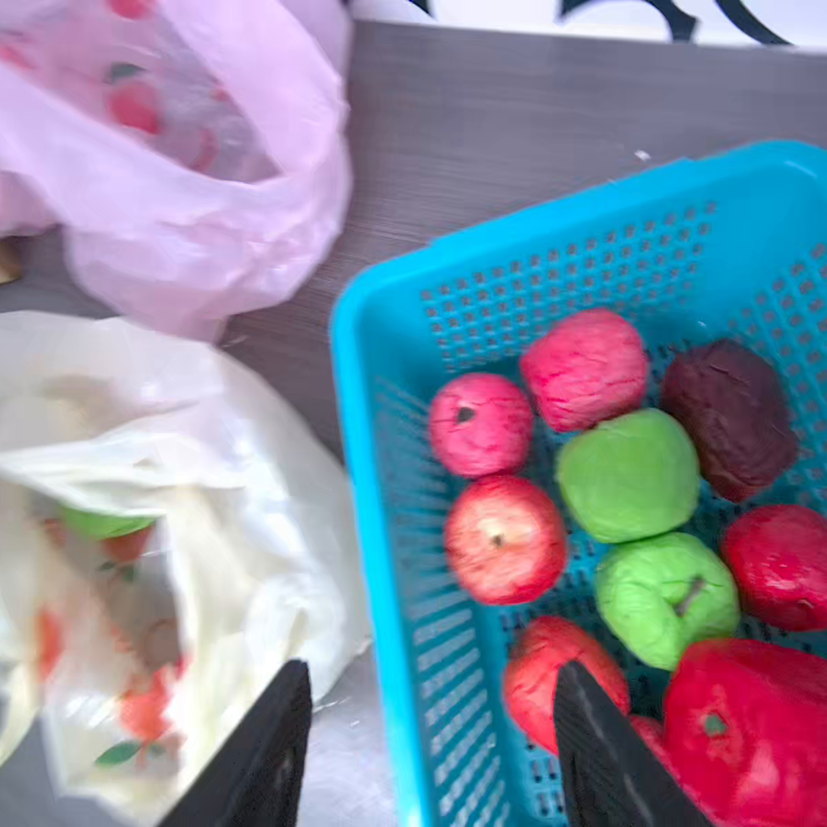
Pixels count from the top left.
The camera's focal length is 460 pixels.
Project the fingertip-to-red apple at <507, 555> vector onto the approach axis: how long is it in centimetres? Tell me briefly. About 12.5 cm along the axis.
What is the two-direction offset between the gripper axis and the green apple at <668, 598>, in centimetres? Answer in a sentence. Shift 10.8 cm right and 9.0 cm down.
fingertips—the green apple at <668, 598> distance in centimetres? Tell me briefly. roughly 17.6 cm
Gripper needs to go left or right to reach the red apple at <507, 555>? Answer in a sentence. It's right for the red apple at <507, 555>.
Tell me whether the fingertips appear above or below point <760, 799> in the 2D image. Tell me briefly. In the 2D image, the fingertips are above point <760, 799>.
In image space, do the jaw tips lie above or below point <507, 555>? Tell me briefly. In the camera image, the jaw tips are below point <507, 555>.
